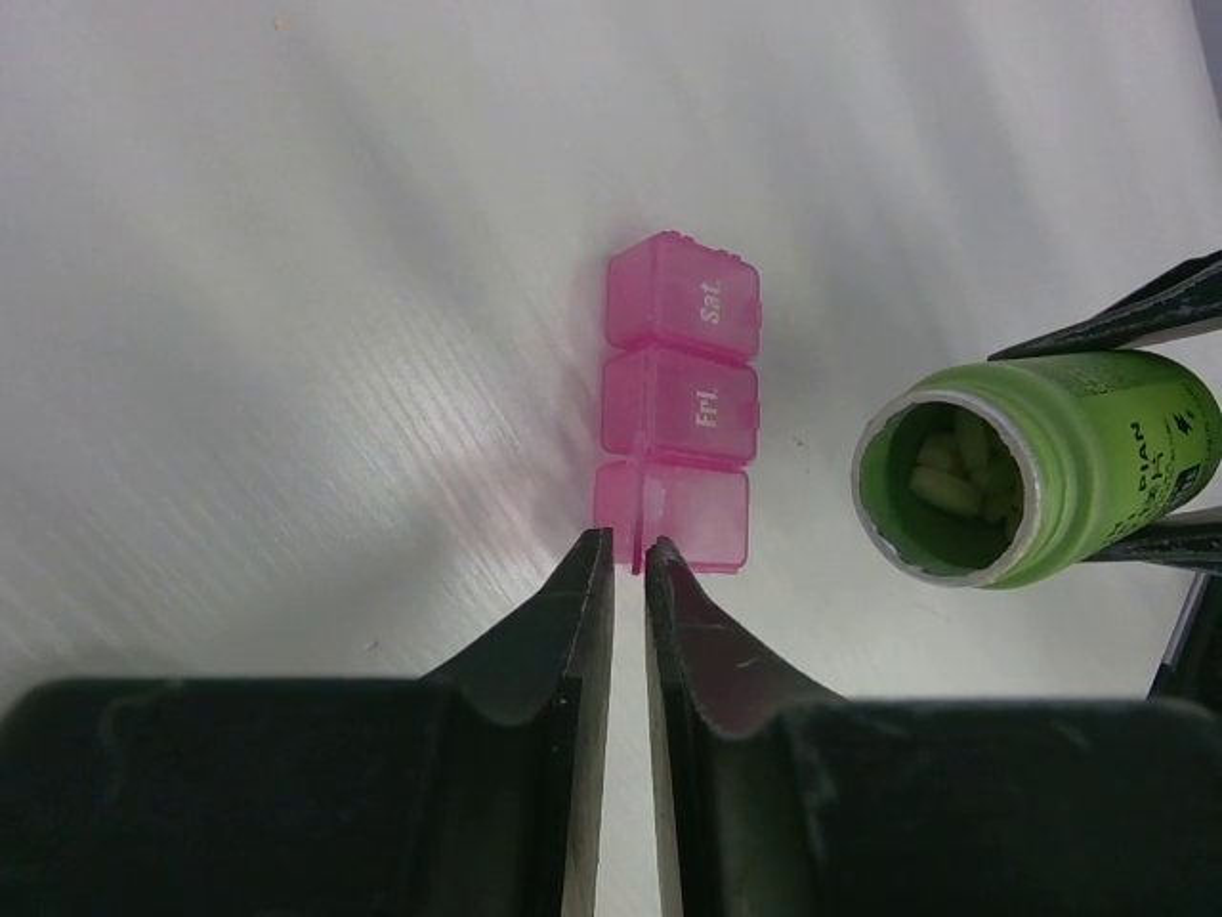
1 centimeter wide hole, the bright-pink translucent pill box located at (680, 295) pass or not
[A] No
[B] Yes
[A] No

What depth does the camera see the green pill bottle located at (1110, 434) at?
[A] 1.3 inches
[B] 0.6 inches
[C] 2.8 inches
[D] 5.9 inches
[D] 5.9 inches

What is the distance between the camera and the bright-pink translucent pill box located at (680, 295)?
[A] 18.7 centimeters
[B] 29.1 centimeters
[A] 18.7 centimeters

